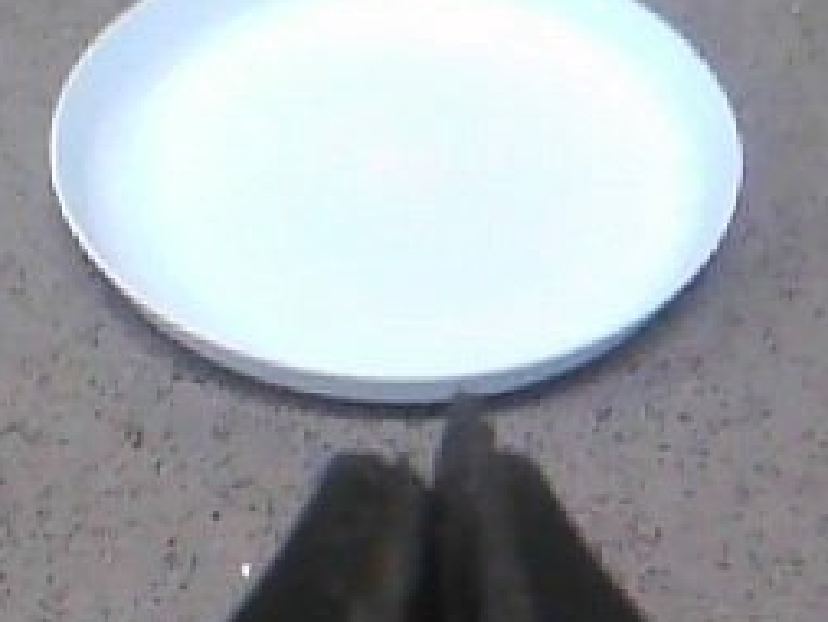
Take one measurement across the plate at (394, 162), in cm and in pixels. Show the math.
True size ≈ 17.9 cm
Opposite edges: (50, 168), (744, 168)
Apparent size = 744 - 50 = 694 px
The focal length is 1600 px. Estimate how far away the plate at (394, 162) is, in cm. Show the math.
Depth = focal length · true size / apparent size = 1600 · 17.9 / 694 = 41.3 cm
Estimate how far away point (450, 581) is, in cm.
10.4
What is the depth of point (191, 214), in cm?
42.6
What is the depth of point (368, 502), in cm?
10.5
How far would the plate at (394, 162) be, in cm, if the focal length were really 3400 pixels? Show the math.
Depth = focal length · true size / apparent size = 3400 · 17.9 / 694 = 87.7 cm
